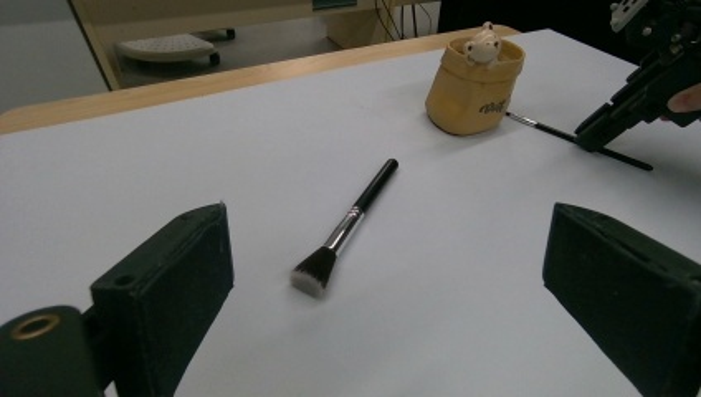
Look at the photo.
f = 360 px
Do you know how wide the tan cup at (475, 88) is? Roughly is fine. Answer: 8 centimeters
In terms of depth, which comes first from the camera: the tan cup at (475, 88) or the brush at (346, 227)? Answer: the brush
